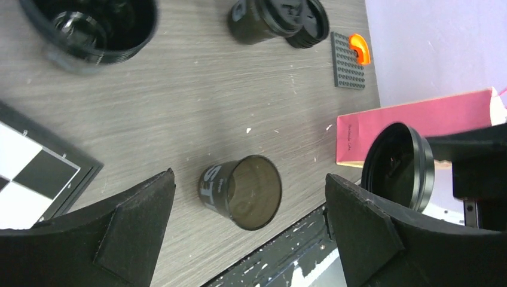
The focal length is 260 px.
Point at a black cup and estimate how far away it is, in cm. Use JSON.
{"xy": [240, 183], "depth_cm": 37.7}
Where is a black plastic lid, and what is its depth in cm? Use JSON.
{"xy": [398, 170], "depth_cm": 21.6}
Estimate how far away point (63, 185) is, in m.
0.244
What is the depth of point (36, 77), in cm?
24.9
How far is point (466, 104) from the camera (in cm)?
41.7
